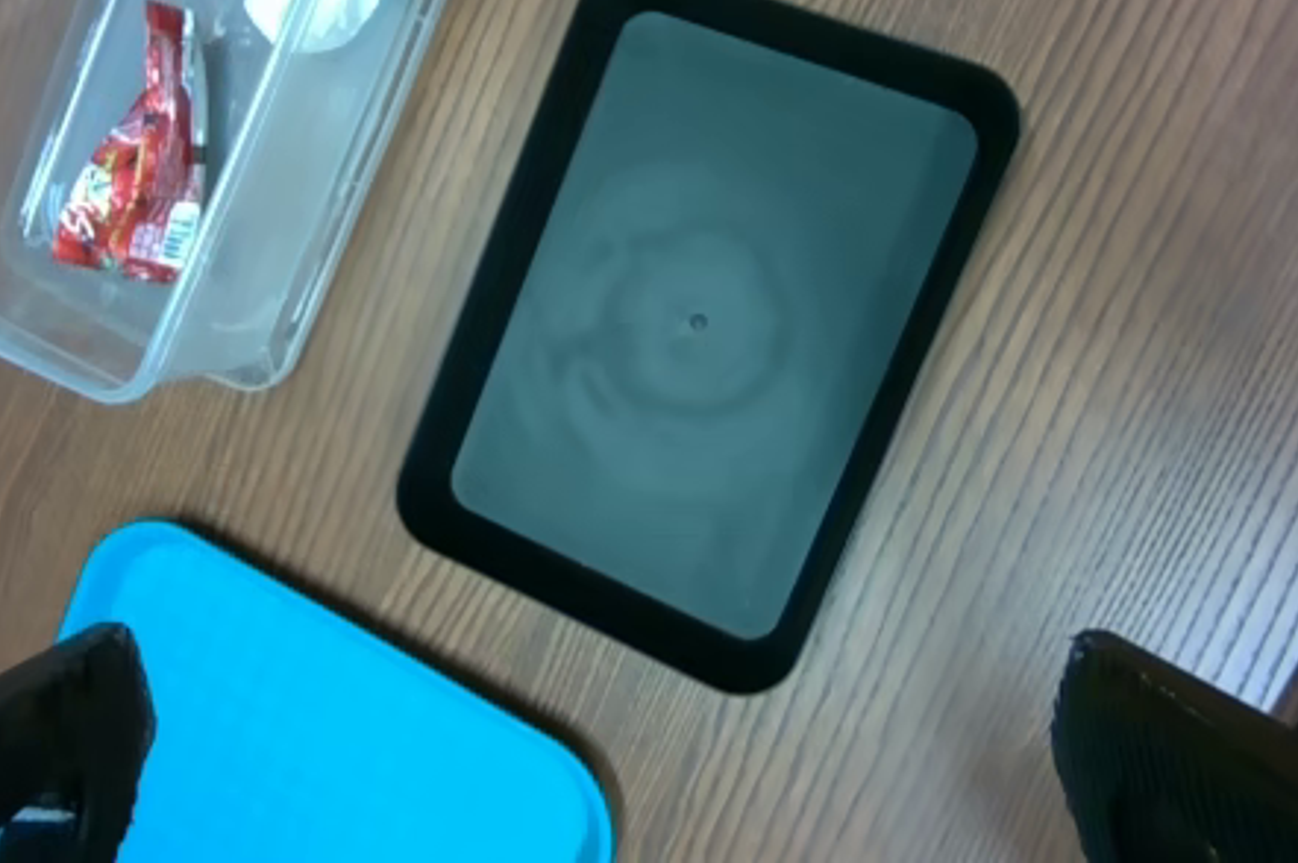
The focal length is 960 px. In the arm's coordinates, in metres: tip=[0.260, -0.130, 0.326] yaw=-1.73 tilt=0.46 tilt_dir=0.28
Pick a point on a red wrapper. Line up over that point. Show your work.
Red wrapper: at (130, 212)
Going straight down, the gripper lands at: (758, 399)
Gap right in the image ≈ -0.298 m
Gap up in the image ≈ 0.087 m
Image right, in the arm's axes = (cos(yaw), sin(yaw)) = (cos(-1.73), sin(-1.73)) = (-0.159, -0.987)
Image up, in the arm's axes = (-sin(yaw), cos(yaw)) = (0.987, -0.159)
Move = gap right × image right + gap up × image up = -0.298 × (-0.159, -0.987) + 0.087 × (0.987, -0.159) = (0.133, 0.280) m
New position = tip + move = (0.260, -0.130) + (0.133, 0.280) = (0.393, 0.150) m
Length of the move = √(0.133² + 0.280²) = 0.310 m
Lined up already (within 0.02 m)? 0.310 ≥ 0.02, so no
